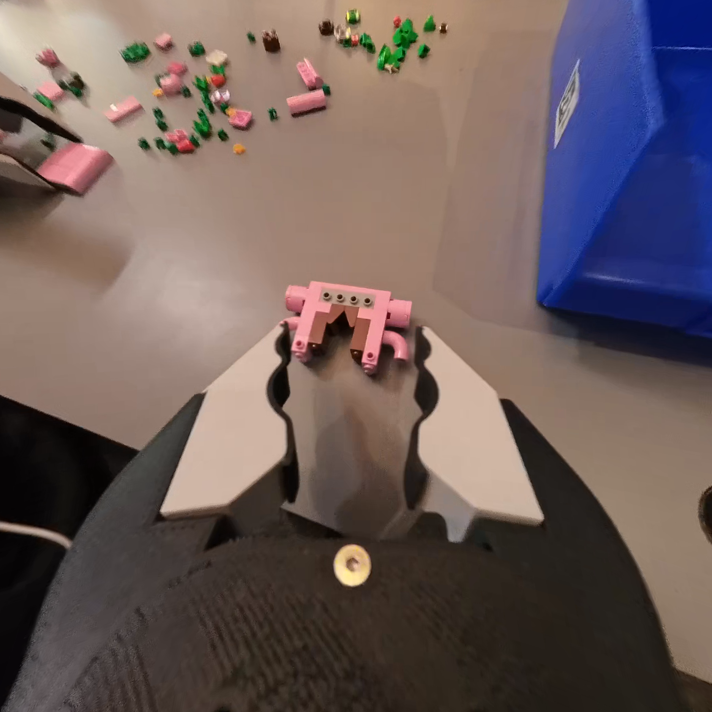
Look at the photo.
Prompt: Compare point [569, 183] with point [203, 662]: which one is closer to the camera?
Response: point [203, 662]

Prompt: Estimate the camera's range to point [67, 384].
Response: 191 mm

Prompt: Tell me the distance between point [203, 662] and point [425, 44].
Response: 406 mm

